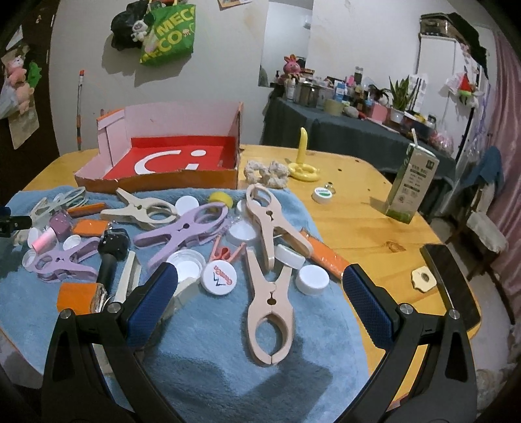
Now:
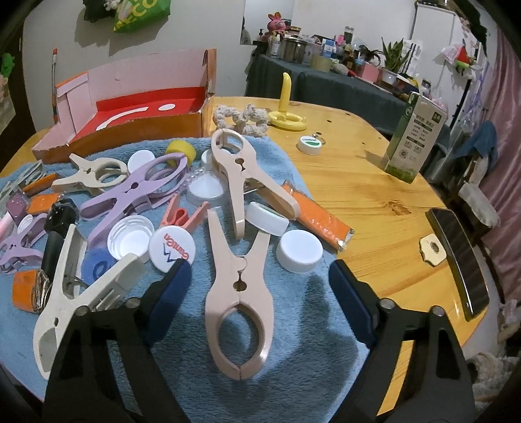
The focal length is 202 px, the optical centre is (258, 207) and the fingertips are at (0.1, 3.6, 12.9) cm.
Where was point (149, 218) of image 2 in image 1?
[200, 252]
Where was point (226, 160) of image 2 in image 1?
[259, 212]
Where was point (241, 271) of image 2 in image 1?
[272, 292]
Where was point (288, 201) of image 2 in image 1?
[305, 244]
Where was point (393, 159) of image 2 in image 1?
[393, 204]
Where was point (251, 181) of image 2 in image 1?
[278, 228]
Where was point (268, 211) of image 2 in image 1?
[290, 251]
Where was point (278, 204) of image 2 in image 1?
[297, 246]
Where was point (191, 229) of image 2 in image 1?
[233, 262]
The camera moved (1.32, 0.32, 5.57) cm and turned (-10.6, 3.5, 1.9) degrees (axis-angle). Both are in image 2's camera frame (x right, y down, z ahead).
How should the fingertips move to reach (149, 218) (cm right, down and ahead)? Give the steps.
Same point in image 1: (200, 252)
Lens distortion: too large to triangulate
Depth by eye ~ 14.3 cm
Right of the camera ~ -8.7 cm
Down from the camera ~ 0.9 cm
Offset = (right, down, depth) - fingertips = (-8.7, 0.9, 14.3) - (0.1, 3.6, 12.9) = (-8.8, -2.7, 1.4) cm
Between the fingers? no
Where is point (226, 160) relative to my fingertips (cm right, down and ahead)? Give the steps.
Same point in image 1: (259, 212)
Lens distortion: small
Corrected for the turn = (259, 212) rotated by (10.6, -3.5, -1.9) degrees = (246, 174)
Parallax in x = 246 - 226 = 20 px
Pixels from centre = 246 - 258 = -12 px
Depth = (focal length * move right - pixels from centre * move ahead) / parallax = (202 * 1.32 - (-12) * 5.57) / 20 = (266.64 - (-66.84)) / 20 = 333.48 / 20 = 16.7 cm
Right of the camera ~ -2.8 cm
Down from the camera ~ -4.0 cm
Offset = (right, down, depth) - fingertips = (-2.8, -4.0, 16.7) - (0.1, 3.6, 12.9) = (-2.9, -7.6, 3.8) cm
Between the fingers? no
